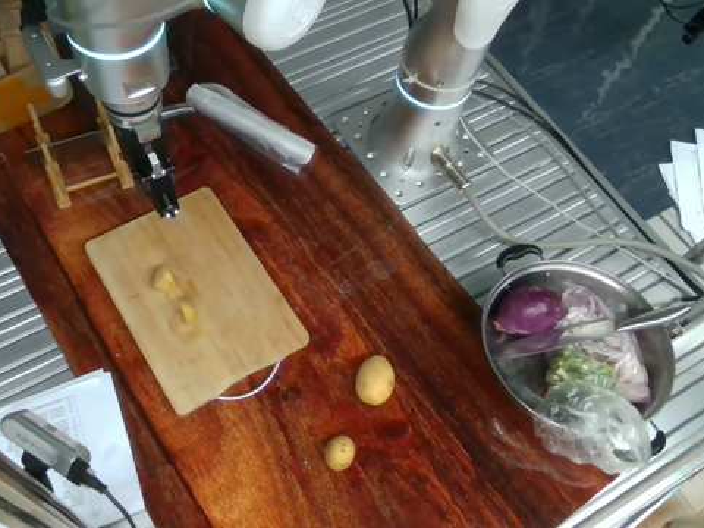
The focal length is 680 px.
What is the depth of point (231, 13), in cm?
63.0
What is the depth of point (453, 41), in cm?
95.9
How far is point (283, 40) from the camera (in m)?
0.647
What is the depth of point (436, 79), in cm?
103.0
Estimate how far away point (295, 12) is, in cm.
62.6
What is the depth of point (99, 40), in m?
0.652
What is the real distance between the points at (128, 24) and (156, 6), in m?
0.038
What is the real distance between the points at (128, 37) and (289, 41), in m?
0.157
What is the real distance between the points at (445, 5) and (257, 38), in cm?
40.6
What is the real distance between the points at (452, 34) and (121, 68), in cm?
50.1
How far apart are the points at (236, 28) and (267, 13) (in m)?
0.045
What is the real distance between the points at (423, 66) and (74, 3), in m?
0.581
